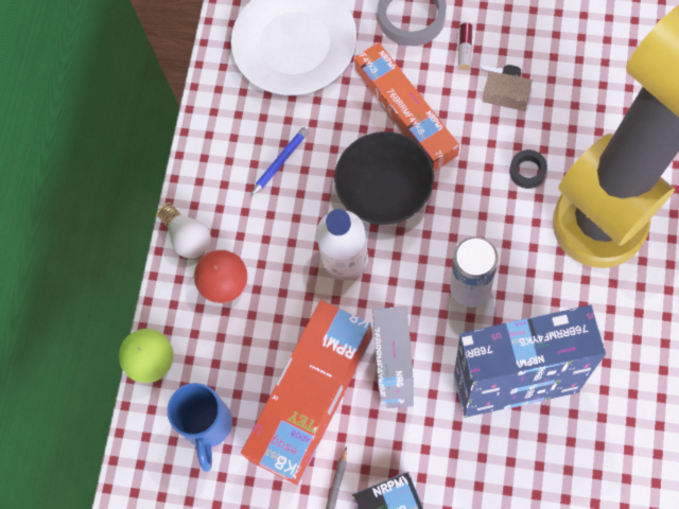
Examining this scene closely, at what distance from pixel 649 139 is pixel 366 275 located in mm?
427

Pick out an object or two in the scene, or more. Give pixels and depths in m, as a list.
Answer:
- plate (293, 44): 1.559 m
- mug (197, 417): 1.399 m
- bottle (343, 244): 1.339 m
- can (473, 271): 1.300 m

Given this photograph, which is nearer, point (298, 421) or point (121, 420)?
point (298, 421)

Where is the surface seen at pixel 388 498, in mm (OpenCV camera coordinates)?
(60, 296, 1328)

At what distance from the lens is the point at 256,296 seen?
1449mm

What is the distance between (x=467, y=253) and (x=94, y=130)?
2.760ft

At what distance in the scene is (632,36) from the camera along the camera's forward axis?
1.532 m

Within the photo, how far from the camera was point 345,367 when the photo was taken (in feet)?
4.380

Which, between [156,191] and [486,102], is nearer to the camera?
[486,102]

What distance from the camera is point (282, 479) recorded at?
1.371 m

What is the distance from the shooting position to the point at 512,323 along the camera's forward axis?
3.913 feet

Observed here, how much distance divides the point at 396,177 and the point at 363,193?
50mm

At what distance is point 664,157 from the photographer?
47.39 inches

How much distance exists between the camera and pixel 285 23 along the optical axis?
157.0 centimetres

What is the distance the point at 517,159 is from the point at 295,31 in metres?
0.370

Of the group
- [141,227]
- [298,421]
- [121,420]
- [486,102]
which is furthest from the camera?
[141,227]

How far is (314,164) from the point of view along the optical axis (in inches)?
59.15

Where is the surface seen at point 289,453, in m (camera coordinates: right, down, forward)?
(-0.060, 0.237, 1.307)
